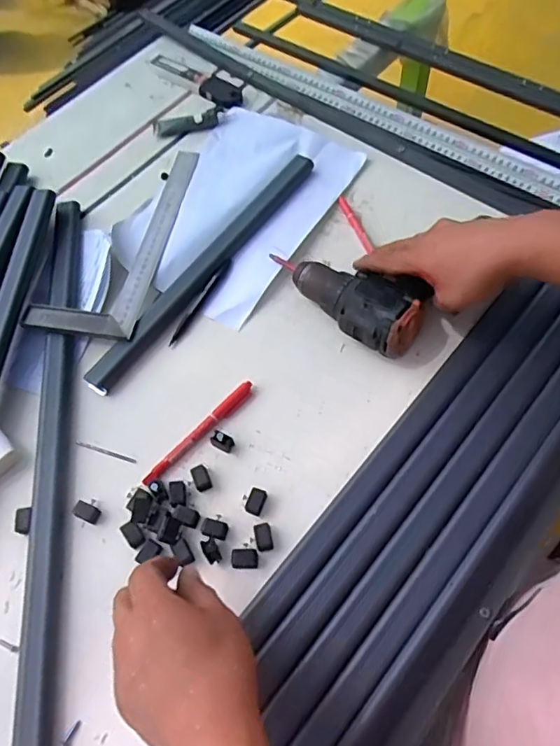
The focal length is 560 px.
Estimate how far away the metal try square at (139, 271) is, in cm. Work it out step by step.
Edge pixels: (197, 153), (29, 327)
Real span ~ 28.6 cm
Span in pixels = sqrt((197 - 29)**2 + (327 - 153)**2) = 242 px
Distance from the camera = focal length * real span / span in pixels = 560 * 28.6 / 242 = 66.2 cm
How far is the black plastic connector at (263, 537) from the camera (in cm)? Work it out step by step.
Edge pixels: (261, 523), (266, 551)
Real span ~ 2.6 cm
Span in pixels = sqrt((266 - 261)**2 + (551 - 523)**2) = 28 px
Distance from the camera = focal length * real span / span in pixels = 560 * 2.6 / 28 = 52.0 cm
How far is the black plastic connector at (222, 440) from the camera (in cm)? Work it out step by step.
Edge pixels: (212, 435), (233, 447)
Real span ~ 2.4 cm
Span in pixels = sqrt((233 - 212)**2 + (447 - 435)**2) = 24 px
Distance from the camera = focal length * real span / span in pixels = 560 * 2.4 / 24 = 56.0 cm
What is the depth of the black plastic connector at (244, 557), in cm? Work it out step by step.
Edge pixels: (230, 558), (258, 558)
Real span ~ 2.4 cm
Span in pixels = 258 - 230 = 28 px
Distance from the camera = focal length * real span / span in pixels = 560 * 2.4 / 28 = 48.0 cm
